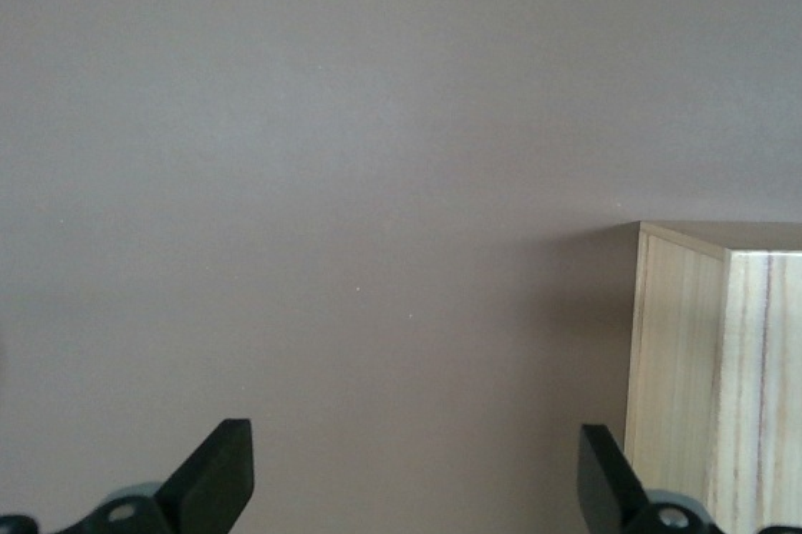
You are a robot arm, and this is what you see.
Question: How far is the fingertip position from the wooden box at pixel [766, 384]?
Answer: About 34.9 centimeters.

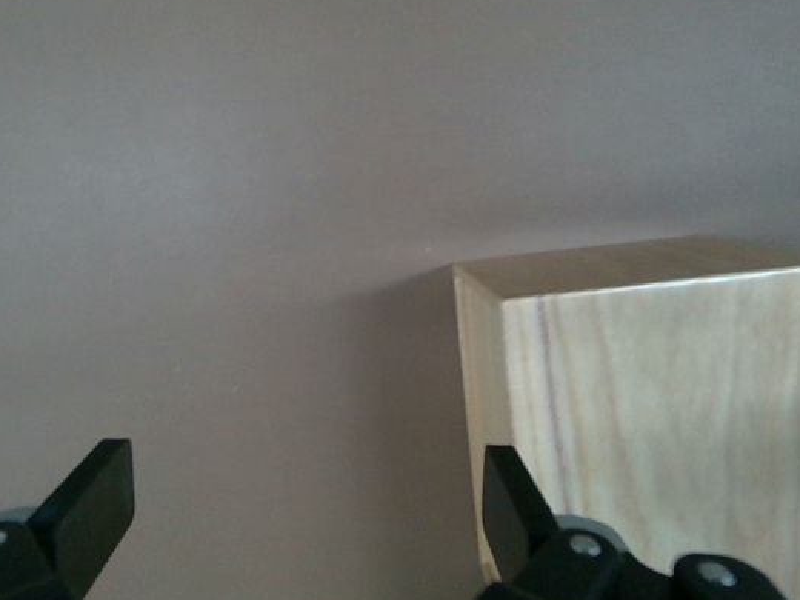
Question: How far is the fingertip position from the block?
Answer: About 35.6 centimeters.

